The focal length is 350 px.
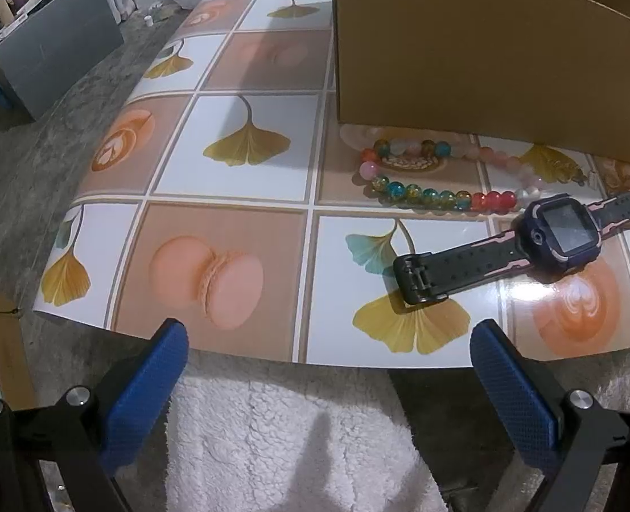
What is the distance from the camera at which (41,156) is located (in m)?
0.92

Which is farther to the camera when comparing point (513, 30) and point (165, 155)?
point (165, 155)

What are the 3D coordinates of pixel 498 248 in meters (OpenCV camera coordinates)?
(0.091, -0.003, 0.156)

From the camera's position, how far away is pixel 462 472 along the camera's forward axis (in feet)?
1.59

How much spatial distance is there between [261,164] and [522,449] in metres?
0.18

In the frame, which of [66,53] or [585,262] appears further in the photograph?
[66,53]

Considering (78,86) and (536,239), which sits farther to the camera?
(78,86)

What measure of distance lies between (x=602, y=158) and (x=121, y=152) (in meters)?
0.35

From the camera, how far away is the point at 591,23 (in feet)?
0.33

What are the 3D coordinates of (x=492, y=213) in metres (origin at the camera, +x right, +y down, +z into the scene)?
(0.097, -0.022, 0.174)

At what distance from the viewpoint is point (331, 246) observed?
0.17 m

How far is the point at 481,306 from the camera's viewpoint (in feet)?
0.50

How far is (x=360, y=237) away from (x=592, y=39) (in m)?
0.17

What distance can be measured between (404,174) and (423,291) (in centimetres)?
7.2

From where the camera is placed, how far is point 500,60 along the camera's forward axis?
0.14 metres

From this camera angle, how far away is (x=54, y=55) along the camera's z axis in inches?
36.65

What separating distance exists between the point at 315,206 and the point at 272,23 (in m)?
0.22

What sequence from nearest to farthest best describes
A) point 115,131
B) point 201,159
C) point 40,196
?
point 201,159 → point 115,131 → point 40,196

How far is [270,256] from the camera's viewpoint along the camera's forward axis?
0.17 metres

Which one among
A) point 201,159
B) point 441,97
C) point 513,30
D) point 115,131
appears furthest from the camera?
point 115,131

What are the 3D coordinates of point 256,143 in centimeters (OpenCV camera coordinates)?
(-3.6, -6.8, 20.5)

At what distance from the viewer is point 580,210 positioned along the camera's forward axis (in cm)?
15.3

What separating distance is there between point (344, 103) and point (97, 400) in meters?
0.19
